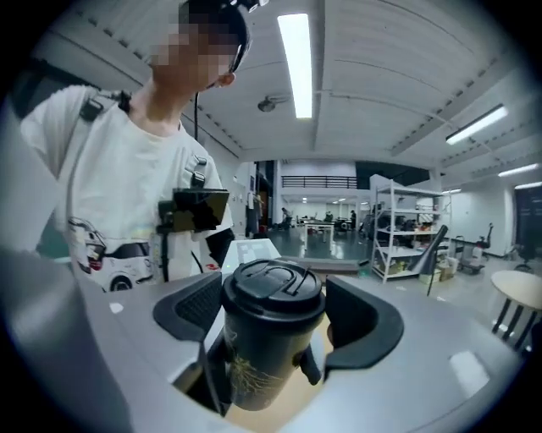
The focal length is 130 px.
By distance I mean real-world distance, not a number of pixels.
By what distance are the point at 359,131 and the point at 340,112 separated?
0.65 meters

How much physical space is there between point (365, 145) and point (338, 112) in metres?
1.21

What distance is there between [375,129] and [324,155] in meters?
1.19

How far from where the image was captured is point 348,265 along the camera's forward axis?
8.114 feet

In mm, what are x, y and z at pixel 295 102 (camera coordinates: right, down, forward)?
(233, -1219, 1114)

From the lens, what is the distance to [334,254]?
3.21 metres

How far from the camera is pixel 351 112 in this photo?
142.6 centimetres

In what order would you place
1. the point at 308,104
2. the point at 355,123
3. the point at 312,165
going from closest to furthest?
the point at 308,104, the point at 355,123, the point at 312,165

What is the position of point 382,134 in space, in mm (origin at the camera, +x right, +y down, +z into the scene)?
(1992, -1499, 1703)

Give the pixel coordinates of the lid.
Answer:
[273,286]

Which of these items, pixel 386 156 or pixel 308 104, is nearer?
pixel 308 104

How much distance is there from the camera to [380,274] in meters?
2.00

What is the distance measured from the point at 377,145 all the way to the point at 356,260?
8.680 feet

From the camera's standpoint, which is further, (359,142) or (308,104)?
(359,142)

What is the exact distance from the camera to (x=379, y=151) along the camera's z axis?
7.313ft

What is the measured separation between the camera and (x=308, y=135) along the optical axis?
2286mm

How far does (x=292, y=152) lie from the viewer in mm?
2838

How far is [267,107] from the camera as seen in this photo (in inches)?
46.31
